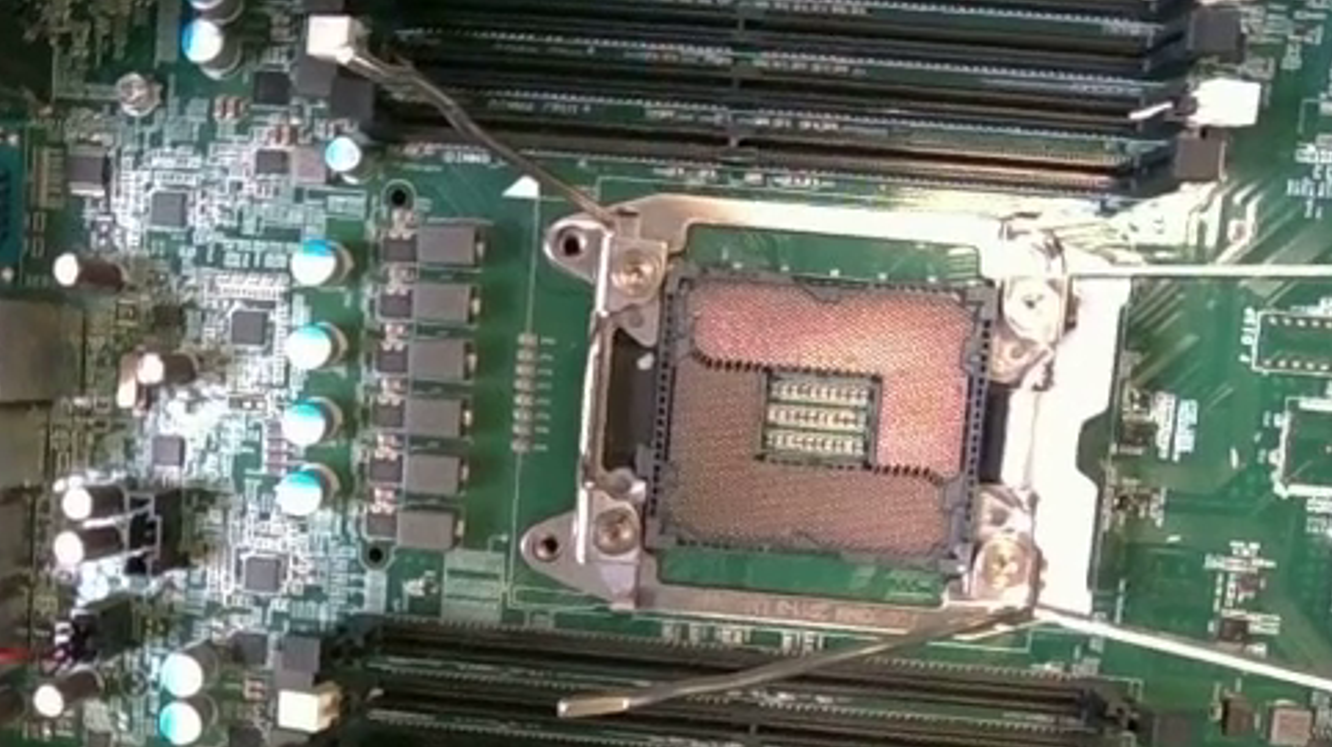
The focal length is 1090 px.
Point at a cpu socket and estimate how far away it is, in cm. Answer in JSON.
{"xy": [823, 445], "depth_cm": 19.9}
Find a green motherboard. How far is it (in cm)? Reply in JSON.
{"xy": [1264, 447], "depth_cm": 19.6}
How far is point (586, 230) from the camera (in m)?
0.198
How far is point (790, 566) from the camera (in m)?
0.201
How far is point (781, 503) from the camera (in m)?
0.199
